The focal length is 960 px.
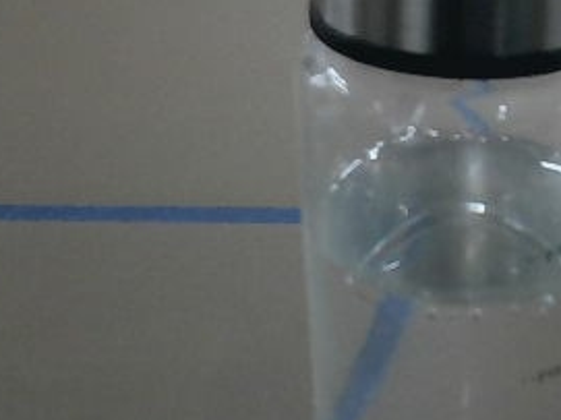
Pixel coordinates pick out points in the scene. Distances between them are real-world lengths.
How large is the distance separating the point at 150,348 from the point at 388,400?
6.35 inches

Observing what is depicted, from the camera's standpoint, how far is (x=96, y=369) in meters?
0.310

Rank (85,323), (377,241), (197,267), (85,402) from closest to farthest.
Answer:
(377,241), (85,402), (85,323), (197,267)

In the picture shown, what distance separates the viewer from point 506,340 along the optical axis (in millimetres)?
154

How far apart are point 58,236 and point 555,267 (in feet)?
0.835

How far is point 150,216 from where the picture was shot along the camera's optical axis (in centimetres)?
37.8

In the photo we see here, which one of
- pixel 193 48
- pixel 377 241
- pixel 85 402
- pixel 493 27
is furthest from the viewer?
pixel 193 48

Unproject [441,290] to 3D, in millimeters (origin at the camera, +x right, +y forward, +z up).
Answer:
(25, 150, -13)

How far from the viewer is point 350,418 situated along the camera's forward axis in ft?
0.580

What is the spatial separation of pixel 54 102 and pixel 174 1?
130mm

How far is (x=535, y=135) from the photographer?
137 millimetres

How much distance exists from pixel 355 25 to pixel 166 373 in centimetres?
19.0

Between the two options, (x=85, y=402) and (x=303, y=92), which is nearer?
(x=303, y=92)

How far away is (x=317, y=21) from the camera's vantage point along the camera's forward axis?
147mm

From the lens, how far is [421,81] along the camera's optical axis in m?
0.135

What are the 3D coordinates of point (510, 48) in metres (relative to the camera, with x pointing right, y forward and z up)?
(0.032, 0.131, 0.023)

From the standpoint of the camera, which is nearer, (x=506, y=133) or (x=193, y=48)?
(x=506, y=133)

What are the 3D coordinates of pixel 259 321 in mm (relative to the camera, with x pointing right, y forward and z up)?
(-6, 324, -36)

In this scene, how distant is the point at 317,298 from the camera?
0.171 meters

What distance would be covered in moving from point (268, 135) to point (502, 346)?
0.279m

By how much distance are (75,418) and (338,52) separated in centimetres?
18.4

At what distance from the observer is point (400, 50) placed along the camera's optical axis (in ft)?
0.442
